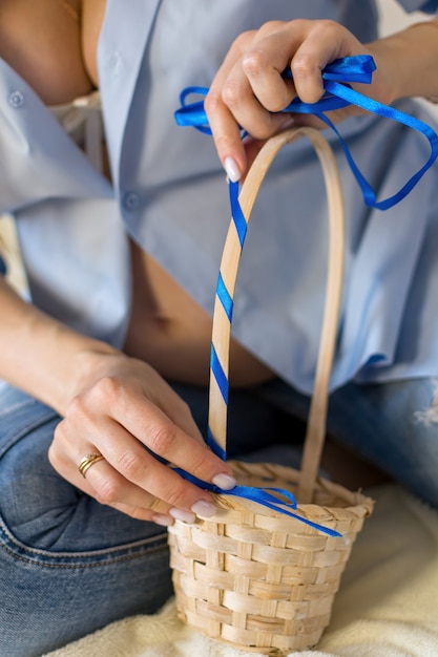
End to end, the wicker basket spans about 11.8 inches.
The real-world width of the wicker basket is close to 4.4 inches.
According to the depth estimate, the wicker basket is 23.6 inches from the camera.
